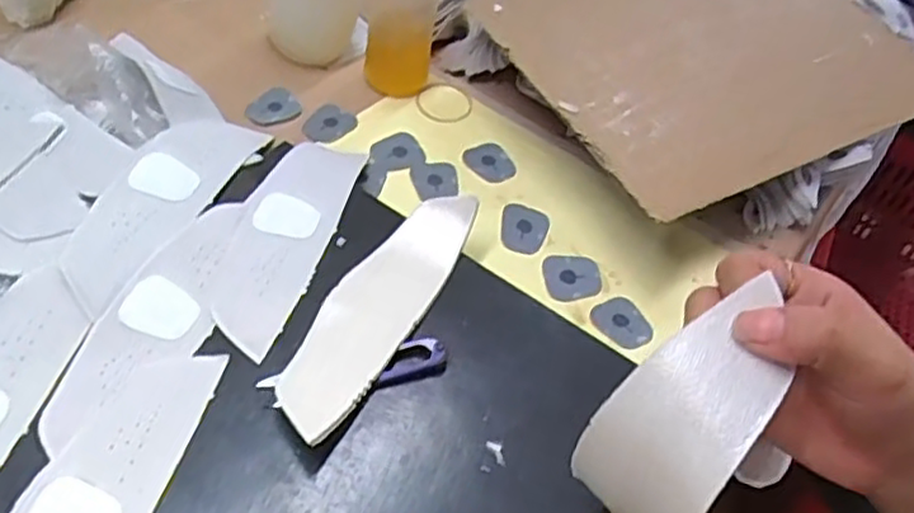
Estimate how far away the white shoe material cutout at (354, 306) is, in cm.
44.5
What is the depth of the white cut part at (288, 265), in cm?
48.7
